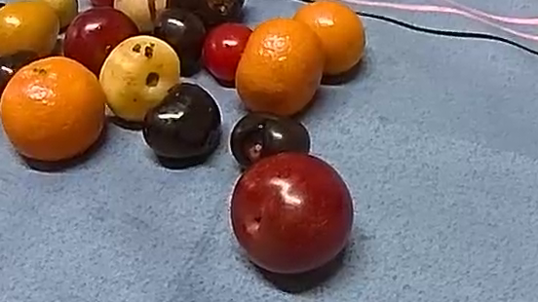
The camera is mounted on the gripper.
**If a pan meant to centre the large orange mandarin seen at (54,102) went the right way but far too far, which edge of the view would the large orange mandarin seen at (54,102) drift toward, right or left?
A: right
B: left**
A

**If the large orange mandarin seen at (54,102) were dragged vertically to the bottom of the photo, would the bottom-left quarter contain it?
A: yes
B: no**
A

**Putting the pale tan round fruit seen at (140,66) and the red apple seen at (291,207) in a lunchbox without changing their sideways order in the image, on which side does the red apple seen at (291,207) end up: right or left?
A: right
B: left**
A

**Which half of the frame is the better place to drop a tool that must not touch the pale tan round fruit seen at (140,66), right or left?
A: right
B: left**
A

